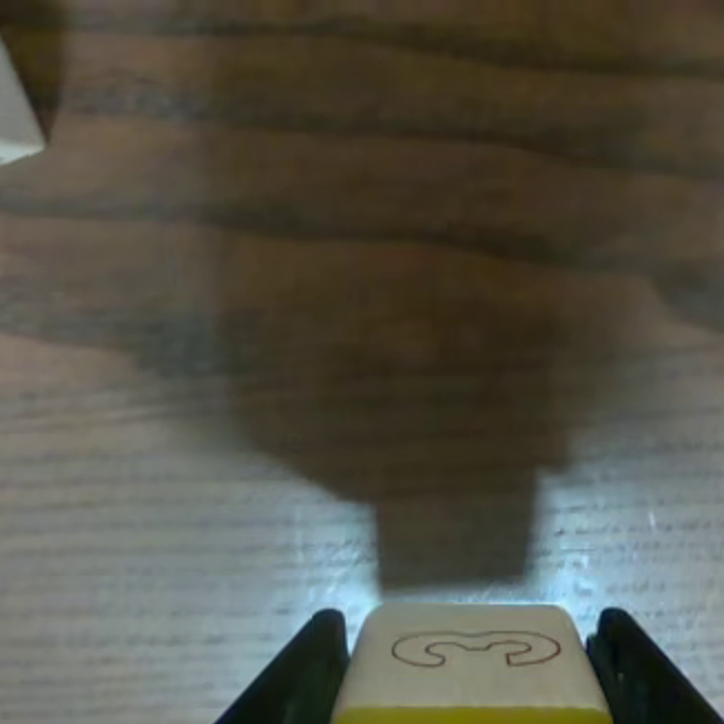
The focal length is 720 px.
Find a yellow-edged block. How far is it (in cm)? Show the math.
Location: (470, 705)
Edges: (339, 700), (603, 700)
Apparent size = 603 - 339 = 264 px
Physical size ≈ 2.6 cm
Depth = focal length × physical size / apparent size = 720 × 2.6 / 264 = 7.1 cm
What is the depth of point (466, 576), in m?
0.121
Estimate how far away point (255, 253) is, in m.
0.104
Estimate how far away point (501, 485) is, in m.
0.116
